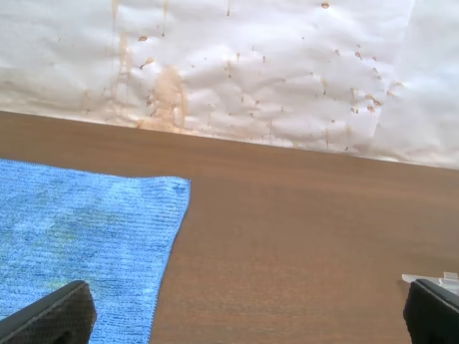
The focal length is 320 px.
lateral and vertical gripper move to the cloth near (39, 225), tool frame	left: 23.2 cm, down: 12.4 cm
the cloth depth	34.6 cm
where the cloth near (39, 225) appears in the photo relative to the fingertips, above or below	above
